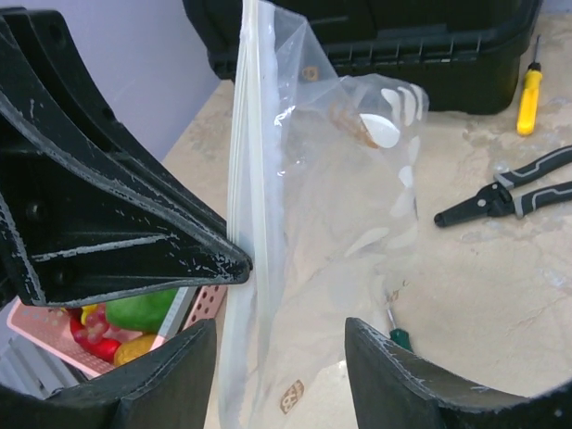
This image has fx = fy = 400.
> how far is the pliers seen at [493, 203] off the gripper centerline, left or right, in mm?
221 right
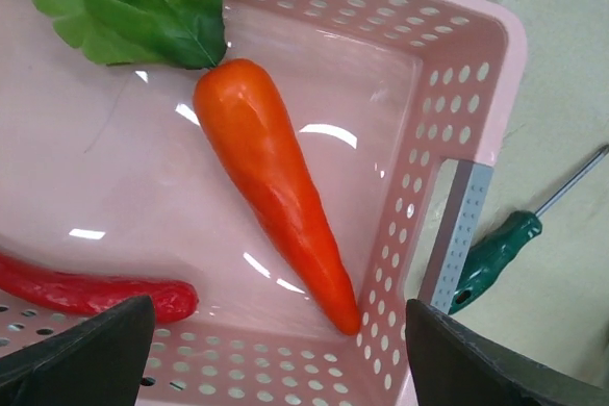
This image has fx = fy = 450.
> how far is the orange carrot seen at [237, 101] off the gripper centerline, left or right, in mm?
23 left
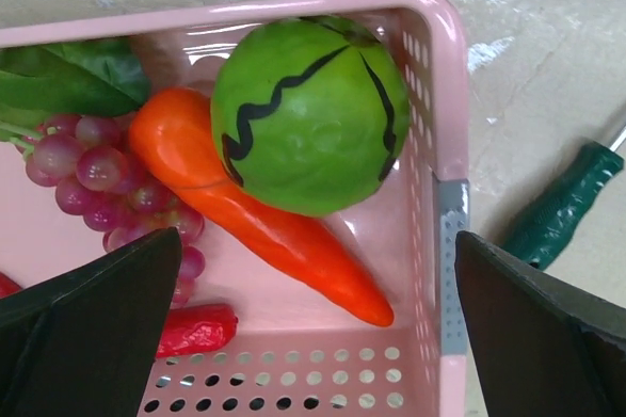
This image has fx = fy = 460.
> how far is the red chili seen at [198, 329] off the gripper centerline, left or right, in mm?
74 left
